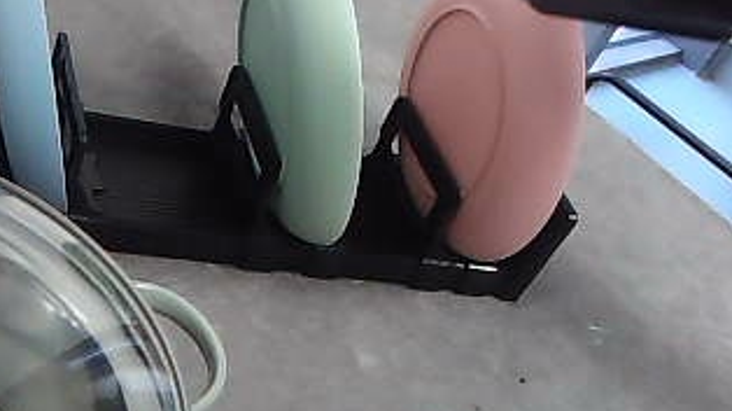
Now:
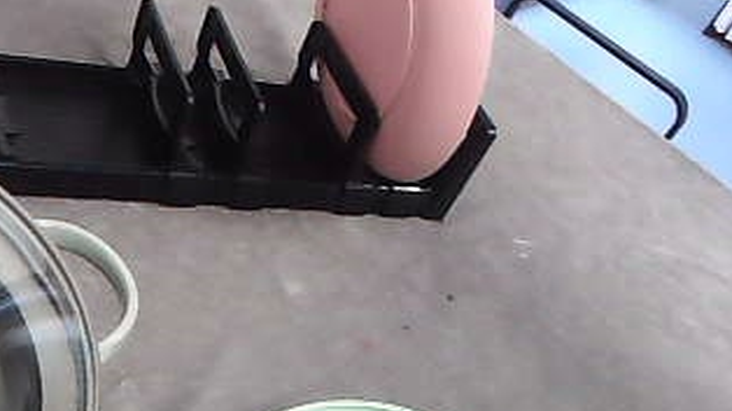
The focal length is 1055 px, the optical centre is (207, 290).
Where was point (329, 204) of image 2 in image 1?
[405, 277]
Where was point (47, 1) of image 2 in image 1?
[138, 62]
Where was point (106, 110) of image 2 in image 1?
[191, 172]
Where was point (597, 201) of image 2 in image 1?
[673, 292]
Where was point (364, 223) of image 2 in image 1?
[438, 298]
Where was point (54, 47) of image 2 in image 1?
[142, 108]
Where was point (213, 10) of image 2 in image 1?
hidden
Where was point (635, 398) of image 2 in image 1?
out of view
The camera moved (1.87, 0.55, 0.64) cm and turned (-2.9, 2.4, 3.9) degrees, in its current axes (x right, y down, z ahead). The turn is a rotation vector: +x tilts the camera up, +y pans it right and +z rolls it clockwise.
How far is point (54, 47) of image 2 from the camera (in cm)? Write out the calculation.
Same point in image 1: (142, 108)
Lens distortion: small
Corrected for the turn = (142, 108) rotated by (2.9, -2.4, -3.9) degrees = (82, 58)
Disparity in x = 82 − 54 = 28 px
Pixels from centre = 82 − 207 = -125 px
Depth = (focal length × move right − pixels from centre × move ahead) / disparity = (1055 × 1.87 − (-125) × 0.64) / 28 = (1972.85 − (-80)) / 28 = 2052.85 / 28 = 73.3 cm
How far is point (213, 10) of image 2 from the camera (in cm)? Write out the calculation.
Same point in image 1: hidden, so can't triangulate
Depth ≈ 69.5 cm
